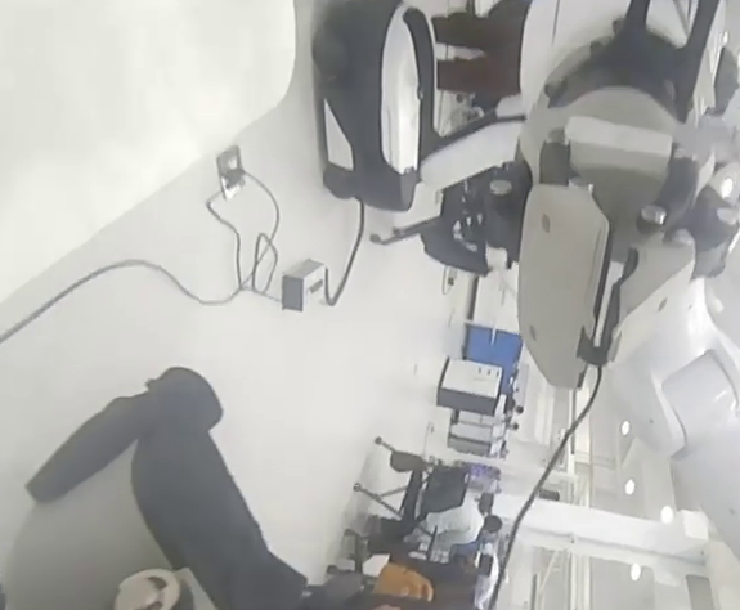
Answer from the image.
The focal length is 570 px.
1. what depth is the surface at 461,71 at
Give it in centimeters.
Looks like 236.3 cm.
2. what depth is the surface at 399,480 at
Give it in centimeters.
Looks like 420.0 cm.
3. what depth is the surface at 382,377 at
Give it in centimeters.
Looks like 366.7 cm.
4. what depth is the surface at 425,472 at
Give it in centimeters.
Looks like 409.7 cm.
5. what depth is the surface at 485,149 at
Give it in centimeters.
Looks like 239.8 cm.
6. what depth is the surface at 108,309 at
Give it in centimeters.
Looks like 145.9 cm.
